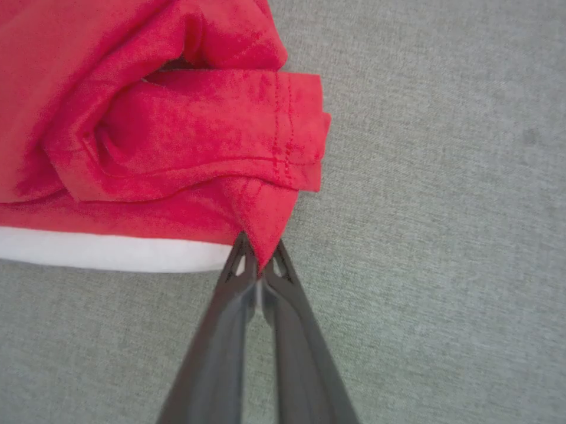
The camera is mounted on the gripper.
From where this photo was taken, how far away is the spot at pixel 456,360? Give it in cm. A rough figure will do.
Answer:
13 centimetres
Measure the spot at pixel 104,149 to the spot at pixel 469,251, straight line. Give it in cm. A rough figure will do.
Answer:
15 centimetres
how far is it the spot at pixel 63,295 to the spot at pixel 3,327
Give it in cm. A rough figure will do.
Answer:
4 centimetres
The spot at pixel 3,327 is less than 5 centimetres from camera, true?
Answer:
No
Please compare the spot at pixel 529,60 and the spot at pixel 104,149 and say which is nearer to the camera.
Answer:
The spot at pixel 104,149
